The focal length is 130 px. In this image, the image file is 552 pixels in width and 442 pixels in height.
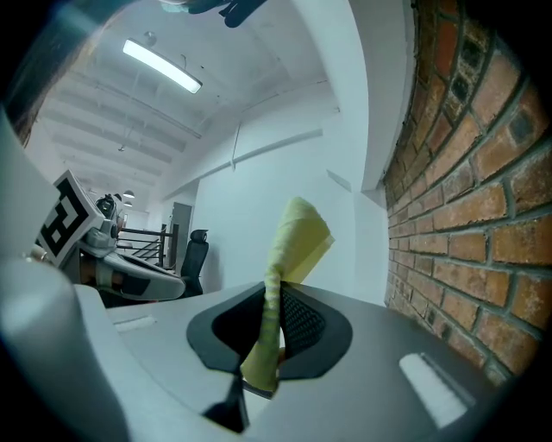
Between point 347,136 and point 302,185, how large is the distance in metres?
0.564

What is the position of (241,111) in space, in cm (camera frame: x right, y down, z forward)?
(-62.0, -201.8, 203.0)

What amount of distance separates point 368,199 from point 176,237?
3.783 metres

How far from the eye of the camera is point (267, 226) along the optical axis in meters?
1.259

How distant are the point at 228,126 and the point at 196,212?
1.758 metres

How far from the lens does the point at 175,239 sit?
2.789 meters

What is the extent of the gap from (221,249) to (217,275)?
355 millimetres

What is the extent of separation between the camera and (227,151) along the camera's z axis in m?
1.889

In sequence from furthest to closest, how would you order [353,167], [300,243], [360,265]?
1. [353,167]
2. [360,265]
3. [300,243]

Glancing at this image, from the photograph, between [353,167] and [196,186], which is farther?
[196,186]

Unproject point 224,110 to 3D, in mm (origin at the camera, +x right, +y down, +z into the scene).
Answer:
(-1016, -2179, 2109)

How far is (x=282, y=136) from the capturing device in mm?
1342

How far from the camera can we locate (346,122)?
772 millimetres

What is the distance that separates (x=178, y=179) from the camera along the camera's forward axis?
2923 millimetres

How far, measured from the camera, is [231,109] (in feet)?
6.764

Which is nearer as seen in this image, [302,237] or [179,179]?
[302,237]

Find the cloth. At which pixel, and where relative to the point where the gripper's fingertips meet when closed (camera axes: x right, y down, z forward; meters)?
(297, 235), offset (0.027, -0.037, 0.009)

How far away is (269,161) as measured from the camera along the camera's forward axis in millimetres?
1430
